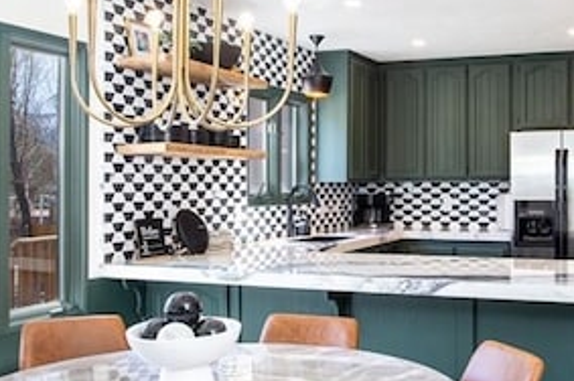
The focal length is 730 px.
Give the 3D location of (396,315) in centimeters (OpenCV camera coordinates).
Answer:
(52, 59, 344)

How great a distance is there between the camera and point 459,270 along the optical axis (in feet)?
11.1

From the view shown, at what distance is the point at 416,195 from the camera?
22.0 ft

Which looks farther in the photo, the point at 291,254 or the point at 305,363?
the point at 291,254

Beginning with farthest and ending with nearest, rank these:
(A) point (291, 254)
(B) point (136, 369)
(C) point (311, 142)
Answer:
1. (C) point (311, 142)
2. (A) point (291, 254)
3. (B) point (136, 369)

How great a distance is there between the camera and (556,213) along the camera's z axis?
5.64 metres

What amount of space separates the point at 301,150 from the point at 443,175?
1.39 meters

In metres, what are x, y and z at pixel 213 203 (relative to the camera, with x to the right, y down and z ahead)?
(-0.46, 0.08, 4.71)

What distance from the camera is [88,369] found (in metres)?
2.35

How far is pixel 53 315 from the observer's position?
361cm

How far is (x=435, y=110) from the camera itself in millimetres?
6352

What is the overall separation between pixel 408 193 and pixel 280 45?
2.06 metres

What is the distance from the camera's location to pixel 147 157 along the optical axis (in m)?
4.11

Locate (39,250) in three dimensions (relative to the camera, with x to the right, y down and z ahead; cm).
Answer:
(-119, 29, 363)

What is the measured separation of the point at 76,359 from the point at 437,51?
4320mm

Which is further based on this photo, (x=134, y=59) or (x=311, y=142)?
(x=311, y=142)

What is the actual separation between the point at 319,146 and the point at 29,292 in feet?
9.60

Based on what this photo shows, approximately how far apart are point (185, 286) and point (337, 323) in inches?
50.5

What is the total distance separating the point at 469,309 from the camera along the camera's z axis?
3.28 metres

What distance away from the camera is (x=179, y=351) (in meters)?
1.87

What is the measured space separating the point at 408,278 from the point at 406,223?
11.7ft

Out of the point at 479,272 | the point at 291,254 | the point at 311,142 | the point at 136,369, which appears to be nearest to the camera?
the point at 136,369
